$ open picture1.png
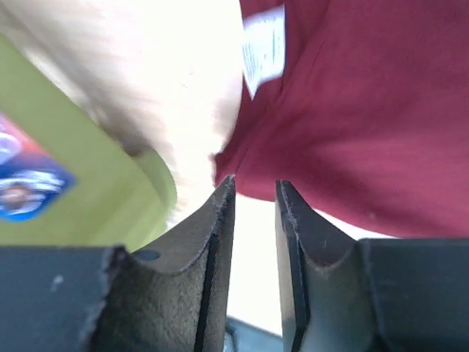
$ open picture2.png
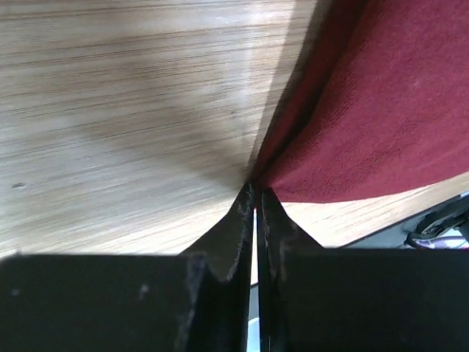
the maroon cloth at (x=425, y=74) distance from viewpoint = 13.0 centimeters
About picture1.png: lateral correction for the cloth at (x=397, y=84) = right: 6.7 centimeters
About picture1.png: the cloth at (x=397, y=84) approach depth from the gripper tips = 5.3 centimeters
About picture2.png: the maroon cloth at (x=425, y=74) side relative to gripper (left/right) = right
